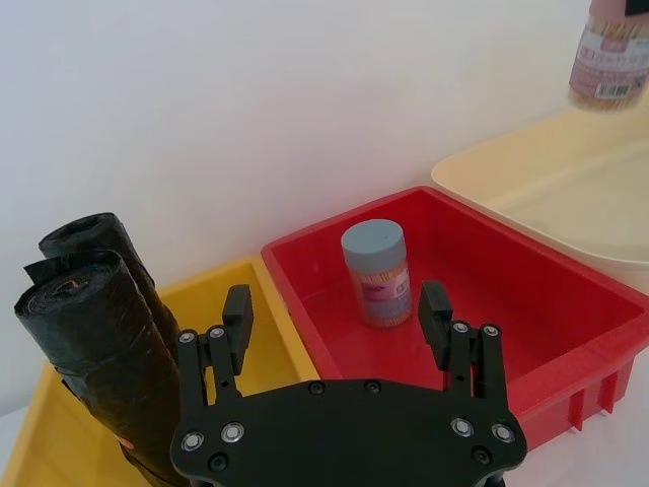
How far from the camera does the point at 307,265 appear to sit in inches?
15.36

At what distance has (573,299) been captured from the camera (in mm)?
255

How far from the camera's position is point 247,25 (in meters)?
0.331

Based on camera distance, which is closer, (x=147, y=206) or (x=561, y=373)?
(x=561, y=373)

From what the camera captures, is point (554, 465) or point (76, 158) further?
point (76, 158)

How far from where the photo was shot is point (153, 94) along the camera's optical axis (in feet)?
1.044

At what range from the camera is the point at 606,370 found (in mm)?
189

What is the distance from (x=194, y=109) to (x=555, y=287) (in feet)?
1.015

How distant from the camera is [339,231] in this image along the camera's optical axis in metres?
0.386

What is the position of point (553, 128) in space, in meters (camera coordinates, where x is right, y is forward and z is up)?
(0.276, 0.476, 0.140)

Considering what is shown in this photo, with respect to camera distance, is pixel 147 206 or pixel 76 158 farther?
pixel 147 206

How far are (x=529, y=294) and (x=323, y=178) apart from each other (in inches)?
8.51

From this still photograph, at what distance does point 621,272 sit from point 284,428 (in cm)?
23.3

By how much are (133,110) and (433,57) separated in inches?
11.39

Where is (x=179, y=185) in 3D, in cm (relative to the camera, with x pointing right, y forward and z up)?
(-12.6, 35.0, 5.3)

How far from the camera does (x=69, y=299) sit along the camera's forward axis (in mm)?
173

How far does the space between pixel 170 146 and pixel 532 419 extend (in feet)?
1.059

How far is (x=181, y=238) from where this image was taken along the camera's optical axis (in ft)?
1.206

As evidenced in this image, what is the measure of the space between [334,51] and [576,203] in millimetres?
314

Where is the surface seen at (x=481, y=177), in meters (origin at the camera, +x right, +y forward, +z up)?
(0.179, 0.452, 0.077)

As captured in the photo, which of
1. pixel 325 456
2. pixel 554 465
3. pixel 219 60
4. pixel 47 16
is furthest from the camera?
pixel 219 60

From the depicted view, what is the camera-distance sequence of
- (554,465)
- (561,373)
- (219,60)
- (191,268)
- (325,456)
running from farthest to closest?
(191,268), (219,60), (554,465), (561,373), (325,456)

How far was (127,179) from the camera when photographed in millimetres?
330
